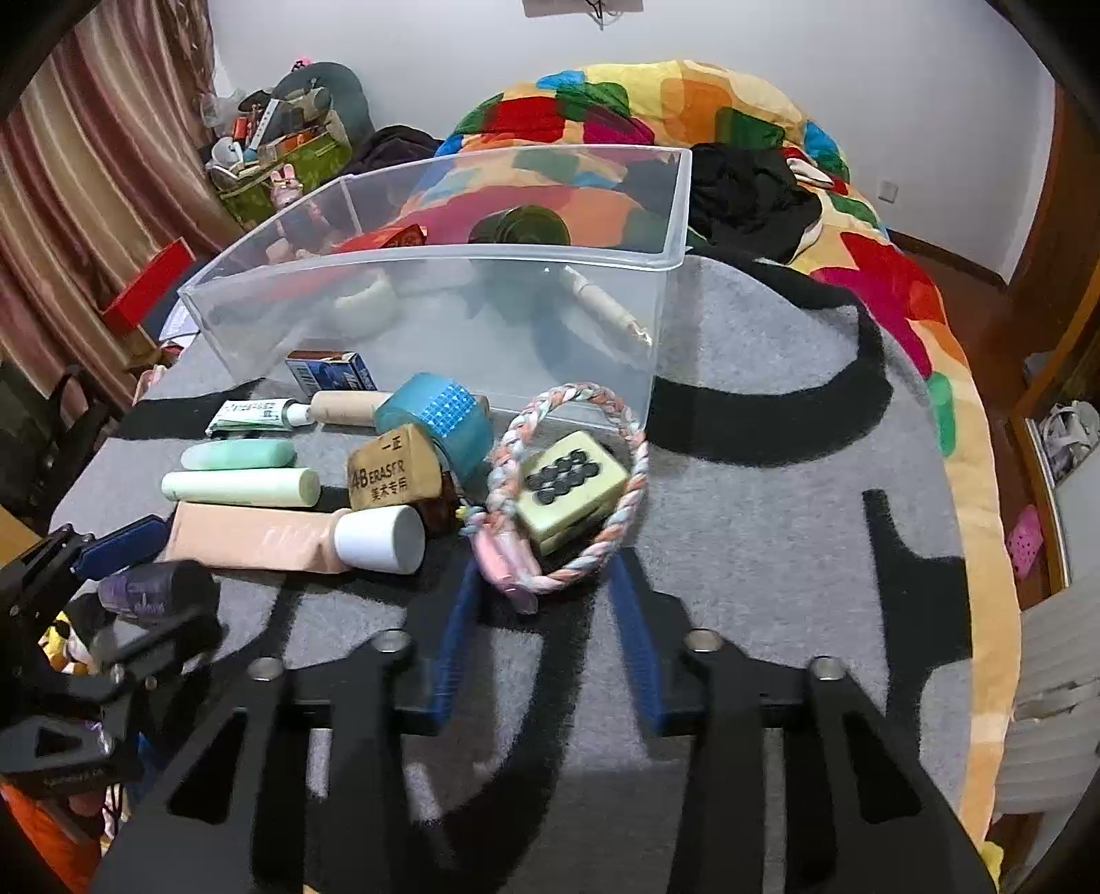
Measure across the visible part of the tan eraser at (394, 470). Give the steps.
True size ≈ 2.4 cm
Endpoints: (390, 430), (398, 505)
Apparent size = √((398 − 390)² + (505 − 430)²) = 75 px
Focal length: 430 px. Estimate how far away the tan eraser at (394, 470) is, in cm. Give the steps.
Distance from the camera = focal length × true size ÷ apparent size = 430 × 2.4 ÷ 75 = 13.8 cm
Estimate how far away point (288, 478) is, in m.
0.142
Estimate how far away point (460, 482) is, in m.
0.129
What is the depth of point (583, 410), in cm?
15.4
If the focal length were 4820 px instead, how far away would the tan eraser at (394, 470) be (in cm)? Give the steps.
Distance from the camera = focal length × true size ÷ apparent size = 4820 × 2.4 ÷ 75 = 154.2 cm
